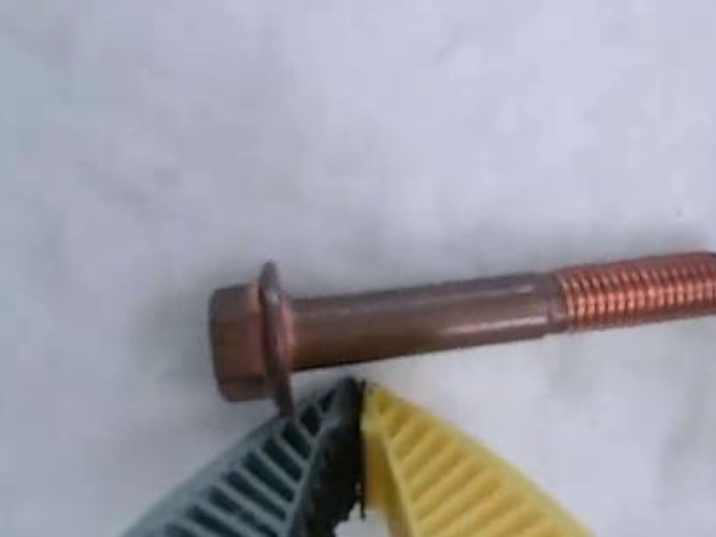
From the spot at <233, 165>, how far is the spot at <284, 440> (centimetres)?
approximately 4.1 centimetres
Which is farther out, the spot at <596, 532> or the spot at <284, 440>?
the spot at <596, 532>
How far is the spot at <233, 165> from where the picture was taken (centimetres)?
approximately 11.8 centimetres
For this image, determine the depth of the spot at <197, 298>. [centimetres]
approximately 12.3 centimetres
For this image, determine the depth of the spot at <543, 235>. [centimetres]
approximately 12.2 centimetres
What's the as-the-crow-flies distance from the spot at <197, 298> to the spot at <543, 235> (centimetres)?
approximately 5.5 centimetres
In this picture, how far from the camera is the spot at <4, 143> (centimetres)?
approximately 11.7 centimetres
